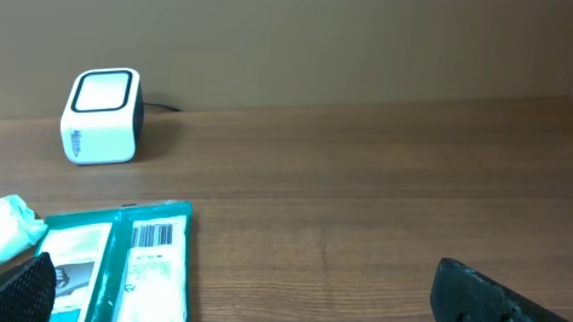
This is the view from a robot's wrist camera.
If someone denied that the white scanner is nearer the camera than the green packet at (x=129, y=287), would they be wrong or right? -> Right.
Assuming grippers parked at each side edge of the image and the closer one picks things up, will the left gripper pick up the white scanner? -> Yes.
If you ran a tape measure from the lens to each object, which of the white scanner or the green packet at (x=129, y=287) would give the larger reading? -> The white scanner.
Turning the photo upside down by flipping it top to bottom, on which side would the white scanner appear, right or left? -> Left.
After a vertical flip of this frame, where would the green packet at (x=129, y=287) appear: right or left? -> Left.
